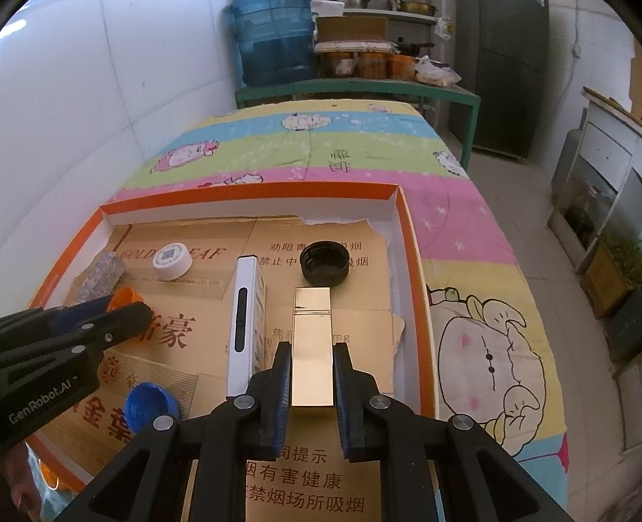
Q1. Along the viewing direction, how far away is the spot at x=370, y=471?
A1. I'd estimate 9.0 centimetres.

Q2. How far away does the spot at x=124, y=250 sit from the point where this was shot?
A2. Maybe 20.6 centimetres.

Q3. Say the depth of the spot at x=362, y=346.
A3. 13.3 centimetres from the camera.

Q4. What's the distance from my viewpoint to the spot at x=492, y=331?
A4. It's roughly 13.5 centimetres from the lens.

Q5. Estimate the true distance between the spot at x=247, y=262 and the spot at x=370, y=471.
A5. About 12.1 centimetres.

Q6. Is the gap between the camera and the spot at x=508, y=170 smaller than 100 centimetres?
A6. No.

